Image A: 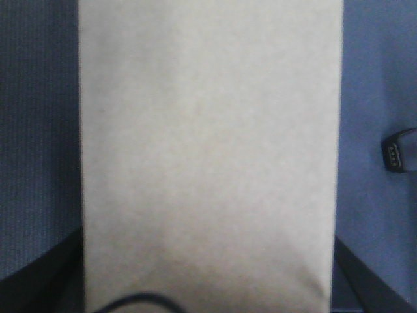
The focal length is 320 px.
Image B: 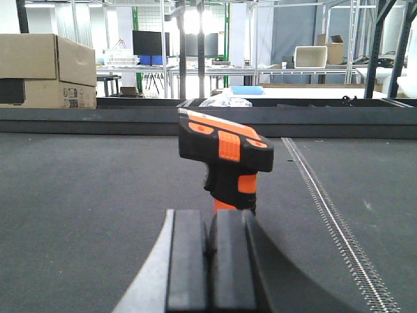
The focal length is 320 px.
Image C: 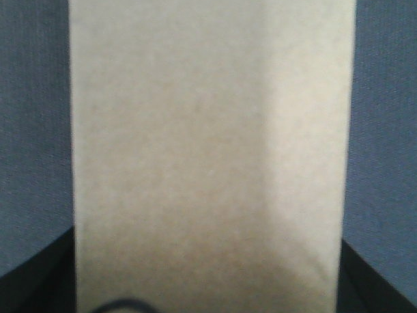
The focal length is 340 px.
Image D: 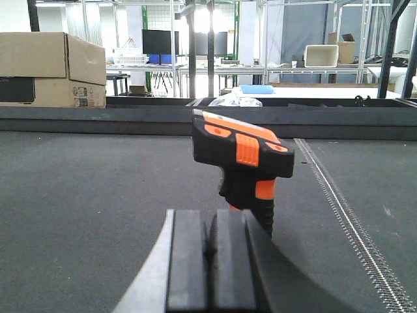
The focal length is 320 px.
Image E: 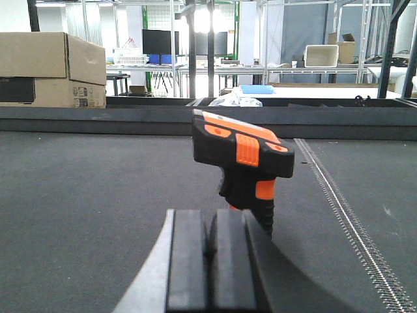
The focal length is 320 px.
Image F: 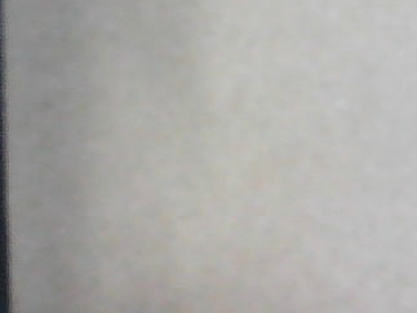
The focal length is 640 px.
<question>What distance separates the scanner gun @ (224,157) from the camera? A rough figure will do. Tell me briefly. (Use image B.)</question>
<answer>Close to 29 centimeters.</answer>
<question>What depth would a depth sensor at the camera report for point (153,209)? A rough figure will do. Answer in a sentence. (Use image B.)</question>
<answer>The camera is 51 centimeters from point (153,209).</answer>
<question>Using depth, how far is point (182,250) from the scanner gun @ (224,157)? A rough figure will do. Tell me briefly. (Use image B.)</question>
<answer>Straight line: 20 centimeters.</answer>
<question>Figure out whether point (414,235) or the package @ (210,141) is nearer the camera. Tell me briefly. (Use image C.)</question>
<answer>Should be the package @ (210,141).</answer>
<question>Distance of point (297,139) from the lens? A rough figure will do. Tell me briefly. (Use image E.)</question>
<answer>Around 90 centimeters.</answer>
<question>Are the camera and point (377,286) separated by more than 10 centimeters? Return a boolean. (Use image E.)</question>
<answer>True</answer>
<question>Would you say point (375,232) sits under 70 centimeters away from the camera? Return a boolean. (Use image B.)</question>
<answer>True</answer>
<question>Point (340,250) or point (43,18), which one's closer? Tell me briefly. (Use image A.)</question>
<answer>Point (340,250), I think.</answer>
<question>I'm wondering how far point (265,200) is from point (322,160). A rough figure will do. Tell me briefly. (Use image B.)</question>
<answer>~25 centimeters</answer>
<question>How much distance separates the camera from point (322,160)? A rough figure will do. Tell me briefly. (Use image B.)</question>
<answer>Somewhere near 73 centimeters.</answer>
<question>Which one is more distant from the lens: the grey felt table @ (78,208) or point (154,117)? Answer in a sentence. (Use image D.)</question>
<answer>That would be point (154,117).</answer>
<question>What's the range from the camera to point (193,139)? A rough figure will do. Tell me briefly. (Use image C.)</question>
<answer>Roughly 7 centimeters from the viewpoint.</answer>
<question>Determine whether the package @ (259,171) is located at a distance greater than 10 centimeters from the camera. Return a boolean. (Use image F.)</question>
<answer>False</answer>
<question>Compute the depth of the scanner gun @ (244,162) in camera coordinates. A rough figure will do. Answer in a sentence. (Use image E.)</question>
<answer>It's about 28 centimeters away.</answer>
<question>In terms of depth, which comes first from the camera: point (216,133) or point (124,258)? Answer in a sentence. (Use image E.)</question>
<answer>The nearer one is point (216,133).</answer>
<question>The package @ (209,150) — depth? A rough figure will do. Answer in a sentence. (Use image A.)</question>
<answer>It's roughly 7 centimeters from the lens.</answer>
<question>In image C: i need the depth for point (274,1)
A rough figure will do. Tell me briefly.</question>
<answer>Roughly 7 centimeters.</answer>
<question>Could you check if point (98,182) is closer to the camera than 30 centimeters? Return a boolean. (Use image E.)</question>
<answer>False</answer>
